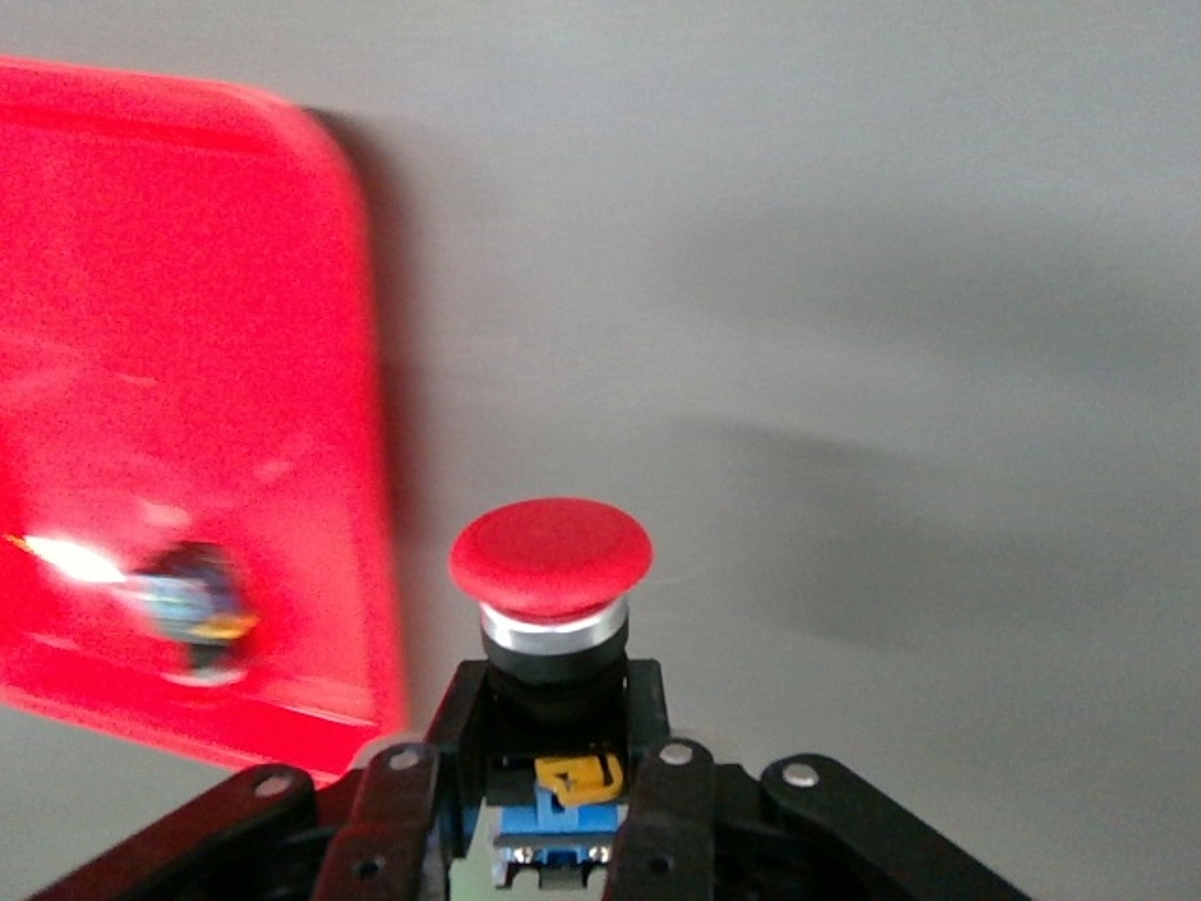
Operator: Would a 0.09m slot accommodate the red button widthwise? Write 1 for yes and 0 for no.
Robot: 1
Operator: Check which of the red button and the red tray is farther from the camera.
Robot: the red tray
